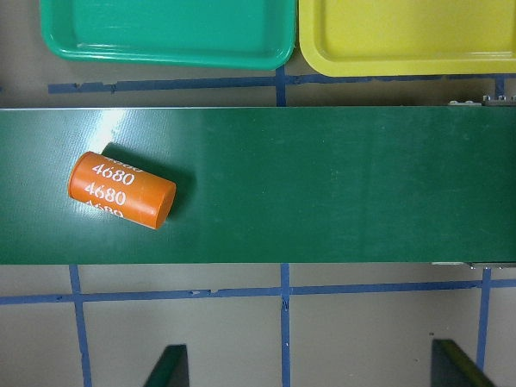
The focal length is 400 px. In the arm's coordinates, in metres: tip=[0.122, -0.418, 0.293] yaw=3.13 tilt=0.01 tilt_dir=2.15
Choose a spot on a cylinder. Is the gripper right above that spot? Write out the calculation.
Cylinder: pixel (115, 187)
Where the gripper would land: (289, 239)
Error right in the picture: about -0.153 m
Error up in the picture: about 0.054 m
Picture right, in the arm's axes = (cos(yaw), sin(yaw)) = (cos(3.13), sin(3.13)) = (-1.000, 0.012)
Picture up, in the arm's axes = (-sin(yaw), cos(yaw)) = (-0.012, -1.000)
Move = error right * picture right + error up * picture up = -0.153 * (-1.000, 0.012) + 0.054 * (-0.012, -1.000) = (0.152, -0.056) m
Target = tip + move = (0.122, -0.418) + (0.152, -0.056) = (0.274, -0.474) m
Distance to move = sqrt(0.152^2 + (-0.056)^2) = 0.162 m
Lined up (within 0.02 m)? 0.162 >= 0.02, so no
